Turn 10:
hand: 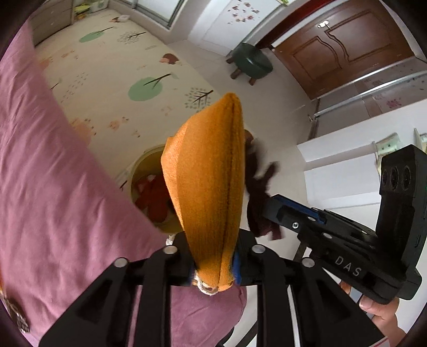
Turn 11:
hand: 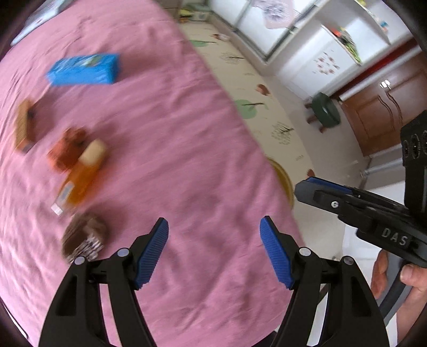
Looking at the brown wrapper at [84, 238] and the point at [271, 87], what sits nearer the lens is the brown wrapper at [84, 238].
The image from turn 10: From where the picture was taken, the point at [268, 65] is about 102.0 centimetres away.
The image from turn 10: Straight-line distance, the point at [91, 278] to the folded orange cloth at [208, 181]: 23.1 centimetres.
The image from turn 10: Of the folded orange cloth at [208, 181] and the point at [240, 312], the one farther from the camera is the point at [240, 312].
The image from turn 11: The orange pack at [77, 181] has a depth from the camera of 16.8 centimetres.
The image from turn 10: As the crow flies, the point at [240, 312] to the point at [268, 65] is 144.8 centimetres.
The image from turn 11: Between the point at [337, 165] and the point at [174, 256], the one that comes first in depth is the point at [174, 256].
